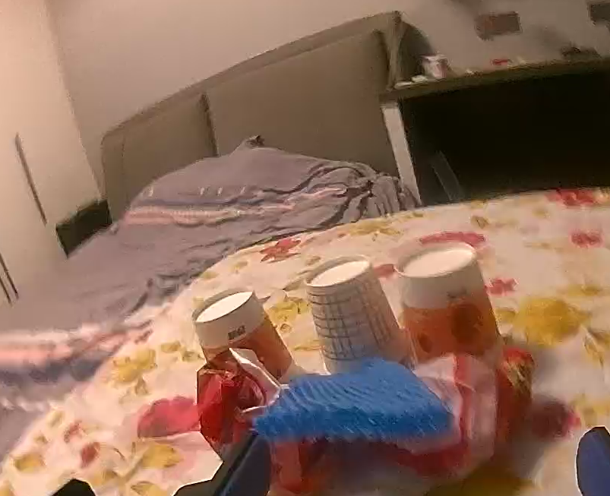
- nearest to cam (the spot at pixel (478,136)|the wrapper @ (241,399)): wrapper @ (241,399)
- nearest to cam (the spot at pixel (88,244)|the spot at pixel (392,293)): spot at pixel (392,293)
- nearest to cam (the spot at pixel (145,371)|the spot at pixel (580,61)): spot at pixel (145,371)
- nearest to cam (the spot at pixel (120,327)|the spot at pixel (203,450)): spot at pixel (203,450)
